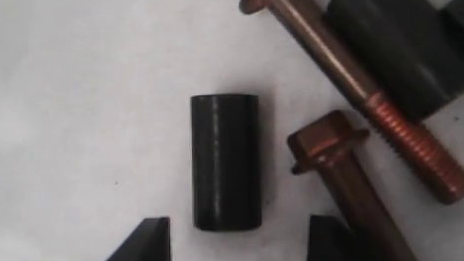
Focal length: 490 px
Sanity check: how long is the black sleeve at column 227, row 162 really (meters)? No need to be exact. 0.03 m
